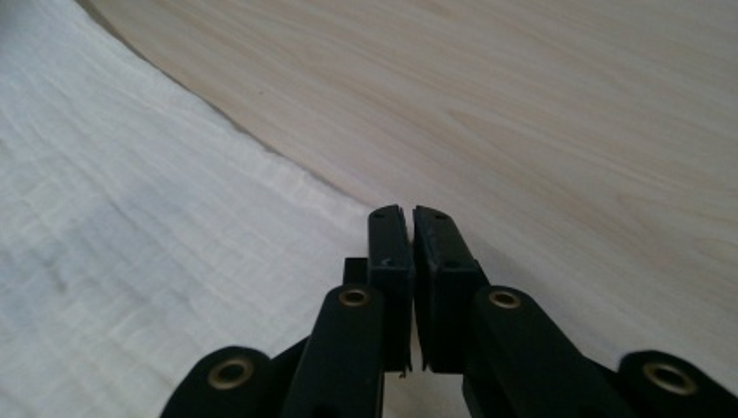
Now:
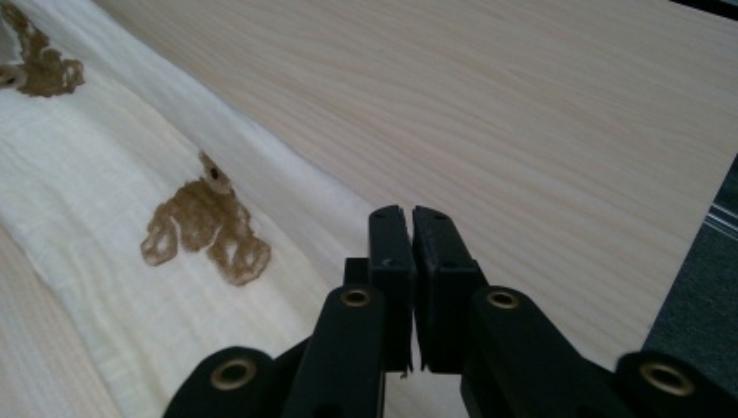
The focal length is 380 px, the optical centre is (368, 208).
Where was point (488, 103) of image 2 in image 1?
[412, 185]
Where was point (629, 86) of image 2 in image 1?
[643, 129]
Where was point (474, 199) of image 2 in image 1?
hidden
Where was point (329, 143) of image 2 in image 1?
[158, 287]
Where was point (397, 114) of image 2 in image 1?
[269, 218]
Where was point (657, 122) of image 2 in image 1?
[689, 204]
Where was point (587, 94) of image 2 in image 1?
[574, 153]
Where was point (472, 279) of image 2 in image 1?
on the gripper
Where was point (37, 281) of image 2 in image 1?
out of view
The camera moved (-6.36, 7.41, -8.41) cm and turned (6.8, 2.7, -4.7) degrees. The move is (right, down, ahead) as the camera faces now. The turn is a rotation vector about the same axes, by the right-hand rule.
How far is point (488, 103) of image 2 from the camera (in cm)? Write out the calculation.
Match in image 1: (412, 185)
Lens distortion: small
Corrected for the turn = (412, 185) rotated by (-6.8, -2.7, 4.7) degrees = (394, 233)
Parallax in y = 233 − 103 = 130 px
Pixels from centre = 233 − 208 = 25 px
Depth = (focal length × move down − pixels from centre × move ahead) / parallax = (380 × 7.41 − 25 × (-8.41)) / 130 = (2815.8 − (-210.25)) / 130 = 3026.05 / 130 = 23.3 cm
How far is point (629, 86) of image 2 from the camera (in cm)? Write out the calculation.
Match in image 1: (643, 129)
Lens distortion: small
Corrected for the turn = (643, 129) rotated by (-6.8, -2.7, 4.7) degrees = (617, 198)
Parallax in y = 198 − 86 = 112 px
Pixels from centre = 198 − 208 = -10 px
Depth = (focal length × move down − pixels from centre × move ahead) / parallax = (380 × 7.41 − (-10) × (-8.41)) / 112 = (2815.8 − 84.1) / 112 = 2731.7 / 112 = 24.4 cm
